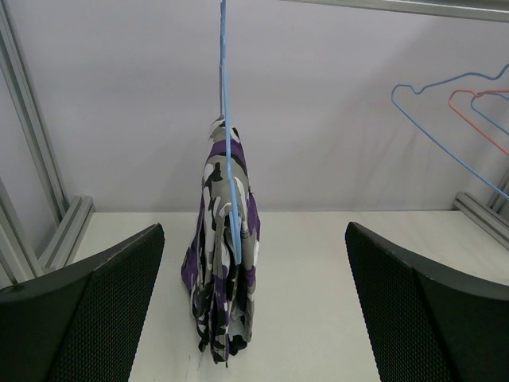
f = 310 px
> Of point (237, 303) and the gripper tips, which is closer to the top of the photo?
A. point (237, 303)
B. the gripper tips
B
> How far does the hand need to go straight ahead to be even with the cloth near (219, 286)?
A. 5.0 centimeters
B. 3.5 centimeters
A
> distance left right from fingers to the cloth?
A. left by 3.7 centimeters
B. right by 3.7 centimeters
A
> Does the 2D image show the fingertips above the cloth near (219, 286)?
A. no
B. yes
B
